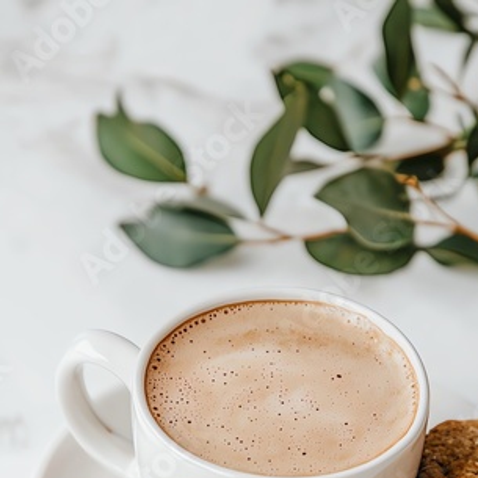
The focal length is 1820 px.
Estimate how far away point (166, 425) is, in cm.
52.9
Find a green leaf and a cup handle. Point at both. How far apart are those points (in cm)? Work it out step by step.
Green leaf: at (276, 148), depth ≈ 69.5 cm
Cup handle: at (82, 405), depth ≈ 56.4 cm
Offset in the image plane ≈ 11.5 cm
Depth offset = 69.5 − 56.4 = 13.1 cm
Distance = √(offset in the image plane² + depth offset²) = √(11.5² + 13.1²) = 17.4 cm
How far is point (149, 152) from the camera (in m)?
0.717
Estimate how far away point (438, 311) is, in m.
0.702
